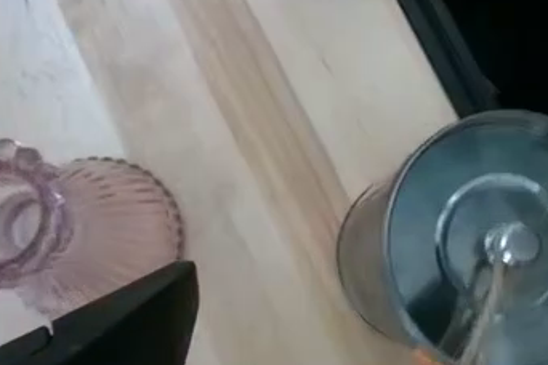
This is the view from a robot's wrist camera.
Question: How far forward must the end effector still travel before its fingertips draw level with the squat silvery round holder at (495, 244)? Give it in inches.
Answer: Still 1.1 in.

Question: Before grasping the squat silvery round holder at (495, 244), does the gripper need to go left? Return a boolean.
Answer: false

